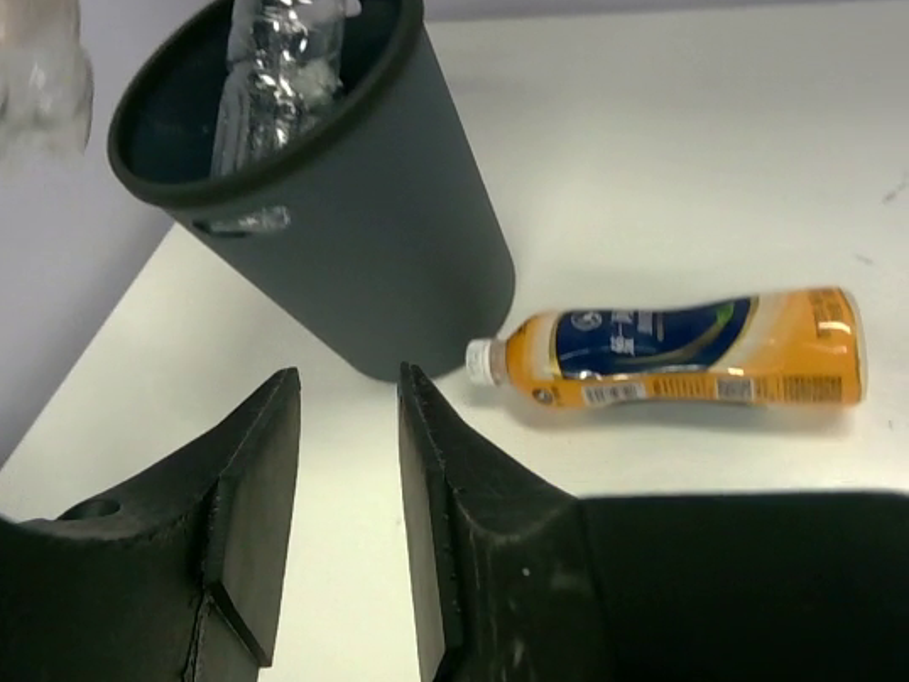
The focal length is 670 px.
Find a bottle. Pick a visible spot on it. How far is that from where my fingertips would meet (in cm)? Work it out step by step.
Where the fingertips would meet: pixel (348, 383), depth: about 14.9 cm
Bottle: pixel (786, 346), depth: about 33.6 cm
Forward = object depth - fingertip depth = 33.6 - 14.9 = 18.7 cm
Right of the fingertips: about 21.6 cm
Down from the fingertips: about 0.6 cm
Distance = sqrt(forward^2 + right^2 + down^2) = sqrt(18.7^2 + 21.6^2 + 0.6^2) = 28.6 cm
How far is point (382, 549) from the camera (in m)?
0.439
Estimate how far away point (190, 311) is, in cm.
66.7
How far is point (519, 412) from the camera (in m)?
0.449
